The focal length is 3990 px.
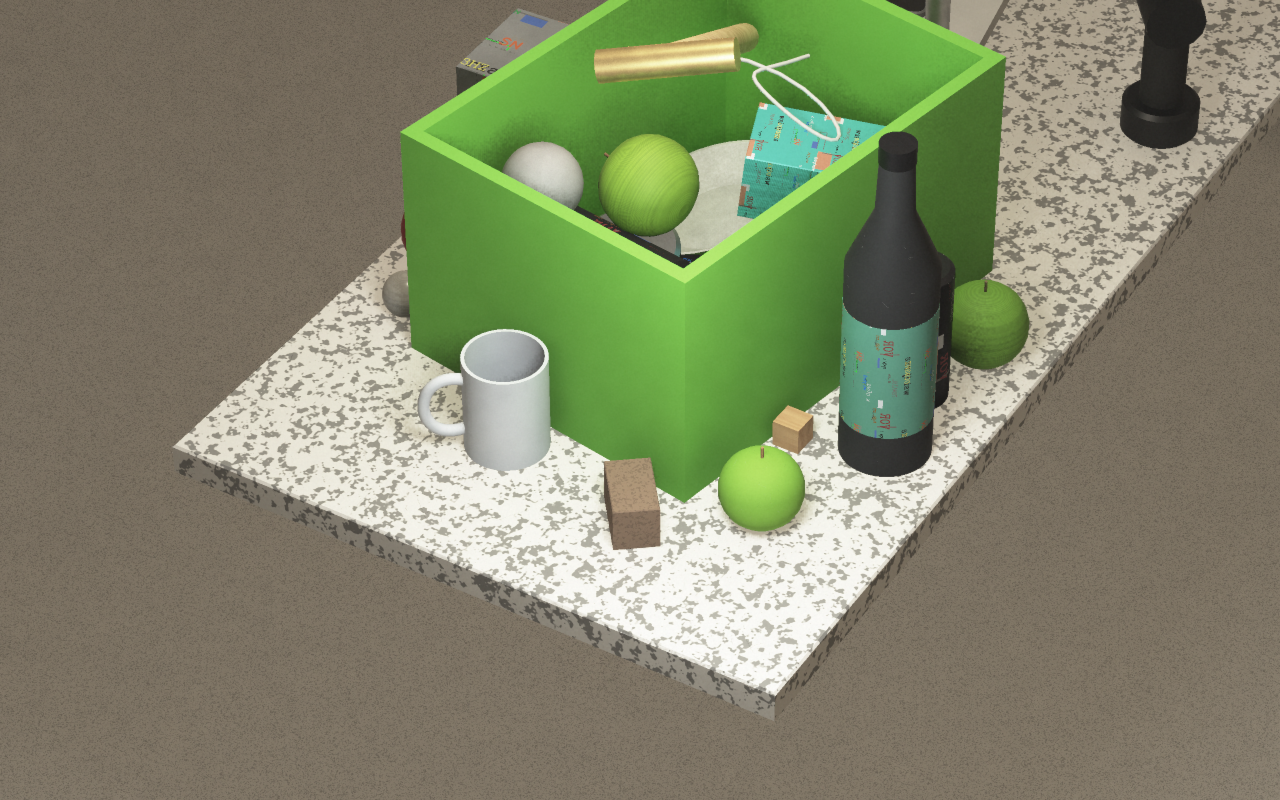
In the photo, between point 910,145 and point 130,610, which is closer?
point 910,145

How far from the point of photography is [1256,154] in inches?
190.96

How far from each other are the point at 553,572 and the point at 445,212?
31.0 centimetres

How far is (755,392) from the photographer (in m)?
3.177

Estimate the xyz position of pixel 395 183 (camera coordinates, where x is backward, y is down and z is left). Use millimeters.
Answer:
(-4813, -261, 295)

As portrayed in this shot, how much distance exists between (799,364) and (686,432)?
0.140 m

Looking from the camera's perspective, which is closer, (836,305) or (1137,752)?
(836,305)

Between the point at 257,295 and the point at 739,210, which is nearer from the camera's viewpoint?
the point at 739,210

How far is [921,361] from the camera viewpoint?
3.124 metres

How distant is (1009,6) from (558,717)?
901mm

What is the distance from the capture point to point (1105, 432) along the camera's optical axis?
444.6cm

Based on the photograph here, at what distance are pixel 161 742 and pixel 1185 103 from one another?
1.270 metres

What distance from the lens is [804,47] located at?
11.152ft

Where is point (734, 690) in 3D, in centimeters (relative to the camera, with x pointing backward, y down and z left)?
(-301.9, 22.0, -7.1)

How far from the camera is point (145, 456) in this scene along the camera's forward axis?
14.506 feet

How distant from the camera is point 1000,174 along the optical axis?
11.494ft

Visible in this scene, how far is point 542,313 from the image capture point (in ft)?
10.400
